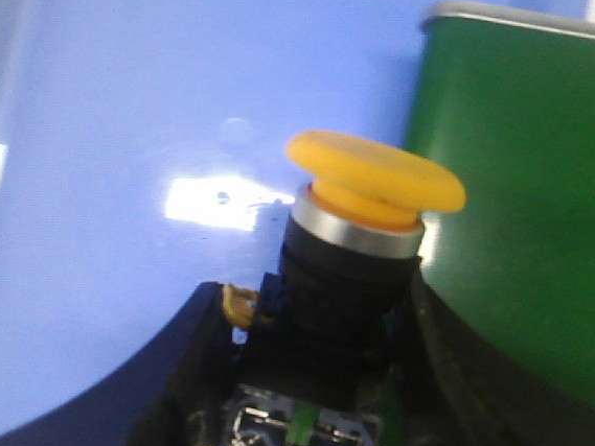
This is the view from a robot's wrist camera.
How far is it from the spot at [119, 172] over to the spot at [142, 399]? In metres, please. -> 0.178 metres
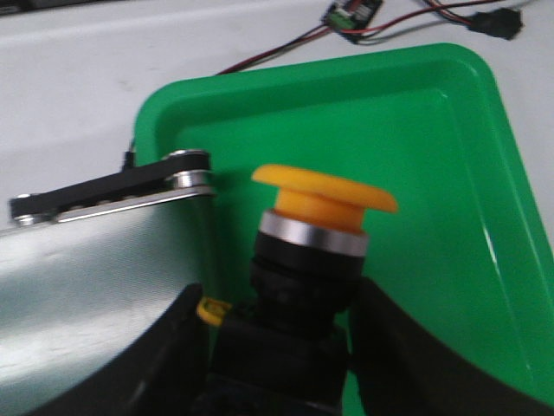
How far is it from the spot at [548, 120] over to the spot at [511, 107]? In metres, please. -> 0.033 metres
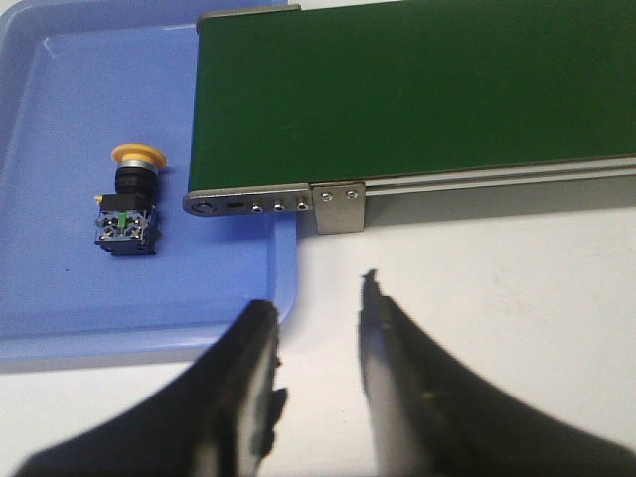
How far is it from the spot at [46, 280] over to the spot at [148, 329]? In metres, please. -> 0.097 metres
